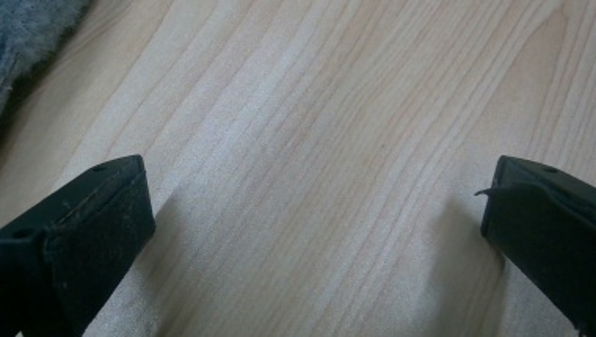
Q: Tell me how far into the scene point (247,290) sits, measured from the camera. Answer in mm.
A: 91
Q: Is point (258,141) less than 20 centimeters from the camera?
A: yes
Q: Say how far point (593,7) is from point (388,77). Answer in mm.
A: 89
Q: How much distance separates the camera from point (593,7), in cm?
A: 13.3
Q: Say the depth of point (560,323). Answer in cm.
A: 8.9
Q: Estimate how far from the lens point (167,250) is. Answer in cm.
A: 9.5
